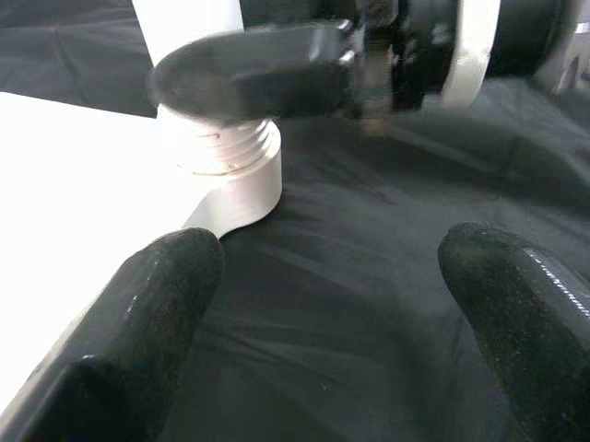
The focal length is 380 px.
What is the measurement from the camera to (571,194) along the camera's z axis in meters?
0.16

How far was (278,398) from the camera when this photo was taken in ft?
0.37

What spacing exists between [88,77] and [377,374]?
257 millimetres

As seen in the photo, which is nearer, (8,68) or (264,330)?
(264,330)

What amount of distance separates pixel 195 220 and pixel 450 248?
8.7 cm

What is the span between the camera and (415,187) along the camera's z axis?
17.2 cm

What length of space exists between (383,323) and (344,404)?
0.03 meters

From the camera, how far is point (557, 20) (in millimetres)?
93

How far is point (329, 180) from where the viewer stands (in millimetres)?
180

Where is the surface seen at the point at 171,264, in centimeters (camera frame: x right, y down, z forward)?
(-2.5, 0.9, 7.3)

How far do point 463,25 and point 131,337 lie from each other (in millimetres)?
101

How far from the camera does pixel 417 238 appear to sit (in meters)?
0.15

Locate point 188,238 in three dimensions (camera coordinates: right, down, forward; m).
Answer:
(-0.025, 0.004, 0.084)

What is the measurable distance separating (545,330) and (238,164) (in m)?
0.10

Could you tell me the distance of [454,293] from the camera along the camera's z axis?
9.2 centimetres

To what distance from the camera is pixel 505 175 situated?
173 millimetres

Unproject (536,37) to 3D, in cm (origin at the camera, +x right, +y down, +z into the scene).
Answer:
(6.0, -4.6, 9.5)

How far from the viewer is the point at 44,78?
25.5cm

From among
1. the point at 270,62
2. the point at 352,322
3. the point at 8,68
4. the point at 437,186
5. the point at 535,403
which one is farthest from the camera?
the point at 8,68

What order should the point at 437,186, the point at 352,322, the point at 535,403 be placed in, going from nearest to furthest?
the point at 535,403 → the point at 352,322 → the point at 437,186

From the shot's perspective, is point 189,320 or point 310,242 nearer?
point 189,320
